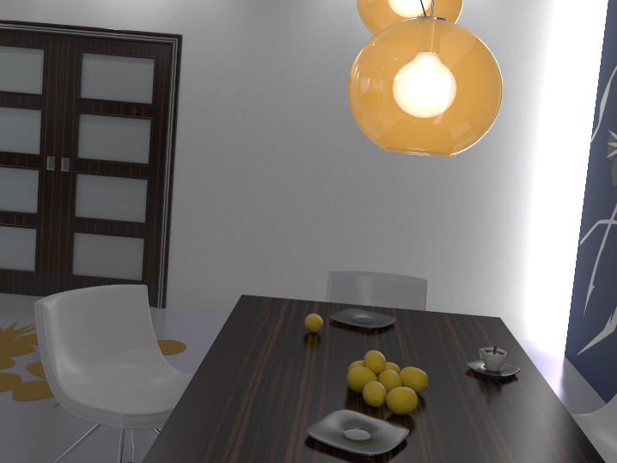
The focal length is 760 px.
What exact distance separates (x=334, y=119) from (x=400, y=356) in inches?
126

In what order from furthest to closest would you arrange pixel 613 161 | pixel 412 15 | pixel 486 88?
pixel 613 161 → pixel 412 15 → pixel 486 88

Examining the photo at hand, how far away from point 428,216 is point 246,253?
1.40m

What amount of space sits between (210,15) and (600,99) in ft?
9.24

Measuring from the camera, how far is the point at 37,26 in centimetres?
560

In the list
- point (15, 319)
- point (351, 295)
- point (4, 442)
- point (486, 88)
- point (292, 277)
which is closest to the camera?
point (486, 88)

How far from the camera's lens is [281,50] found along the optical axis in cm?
554

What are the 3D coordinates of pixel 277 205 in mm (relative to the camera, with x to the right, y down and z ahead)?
(-234, -194, 5719)

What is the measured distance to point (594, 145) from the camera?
514 cm

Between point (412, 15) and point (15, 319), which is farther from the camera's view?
point (15, 319)

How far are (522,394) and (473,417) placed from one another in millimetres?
284

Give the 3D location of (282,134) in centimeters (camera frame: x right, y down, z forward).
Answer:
(-19, -72, 563)

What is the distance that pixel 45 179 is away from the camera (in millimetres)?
5806

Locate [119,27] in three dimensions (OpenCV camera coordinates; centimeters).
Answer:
(-139, -149, 558)

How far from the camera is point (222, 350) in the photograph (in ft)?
8.47

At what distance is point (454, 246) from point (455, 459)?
3902mm

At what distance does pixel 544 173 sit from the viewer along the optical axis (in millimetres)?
5572

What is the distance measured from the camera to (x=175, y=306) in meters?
5.88

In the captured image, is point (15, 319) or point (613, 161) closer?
point (613, 161)

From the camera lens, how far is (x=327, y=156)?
5643 mm

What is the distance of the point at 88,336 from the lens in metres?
3.12

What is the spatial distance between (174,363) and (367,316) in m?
1.97
